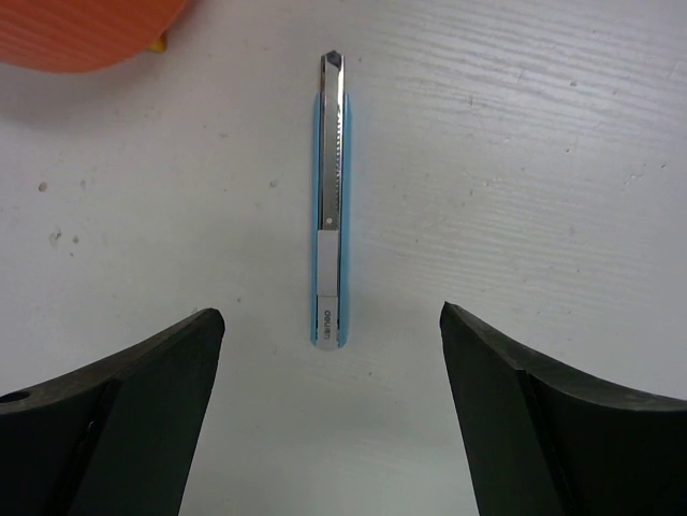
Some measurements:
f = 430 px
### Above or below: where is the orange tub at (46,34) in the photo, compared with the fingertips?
above

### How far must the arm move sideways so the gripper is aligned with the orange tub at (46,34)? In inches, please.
left 3.9 in

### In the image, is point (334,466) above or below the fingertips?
below

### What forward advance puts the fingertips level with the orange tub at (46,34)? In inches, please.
3.0 in

